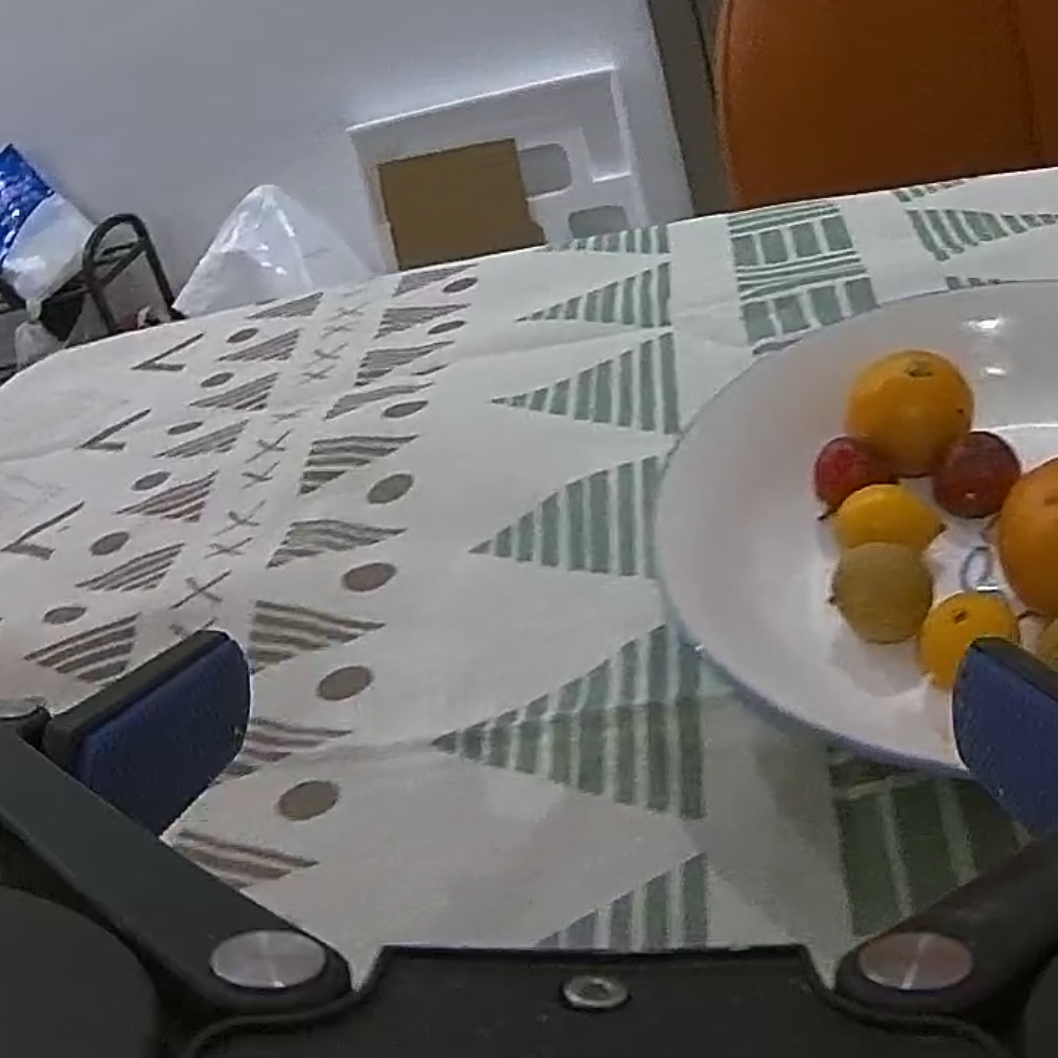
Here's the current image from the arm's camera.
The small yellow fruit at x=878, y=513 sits 12 in from the camera.
